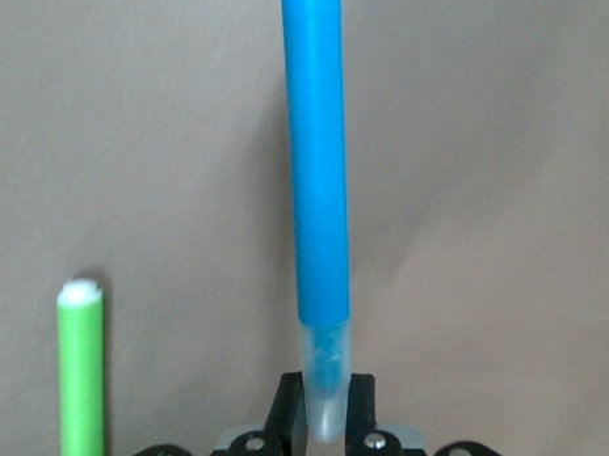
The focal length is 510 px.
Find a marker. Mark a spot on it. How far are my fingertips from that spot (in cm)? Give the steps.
Where the fingertips would meet: pixel (326, 401), depth: about 16.4 cm
Marker: pixel (316, 189), depth: about 12.2 cm
Forward = object depth - fingertip depth = 12.2 - 16.4 = -4.2 cm
Right of the fingertips: about 0.1 cm
Down from the fingertips: about -6.6 cm
Distance = sqrt(forward^2 + right^2 + down^2) = sqrt((-4.2)^2 + 0.1^2 + (-6.6)^2) = 7.8 cm
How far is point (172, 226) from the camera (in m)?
0.20
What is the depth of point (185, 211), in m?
0.20
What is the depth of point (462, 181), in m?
0.23
